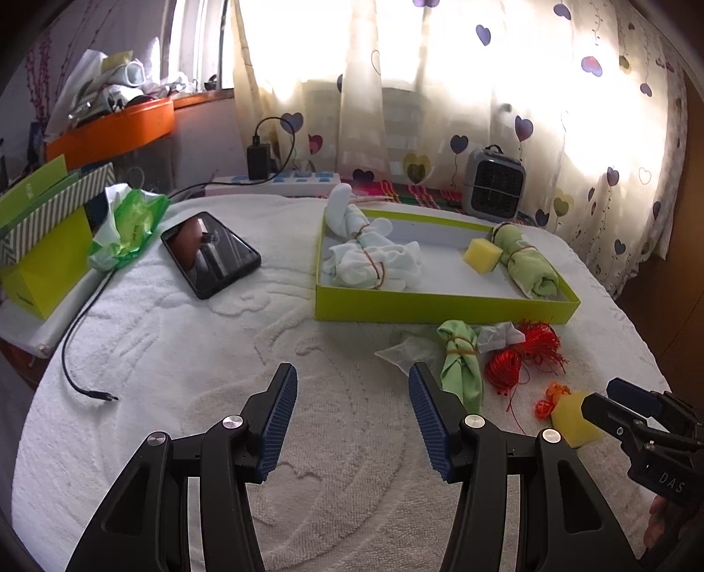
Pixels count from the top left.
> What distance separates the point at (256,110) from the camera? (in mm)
409 mm
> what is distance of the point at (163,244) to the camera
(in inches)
11.3 in
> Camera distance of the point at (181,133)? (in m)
0.434 m
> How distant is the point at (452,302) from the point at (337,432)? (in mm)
130 mm
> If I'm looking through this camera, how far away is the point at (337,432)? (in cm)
15.1 cm
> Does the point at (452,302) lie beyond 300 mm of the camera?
No
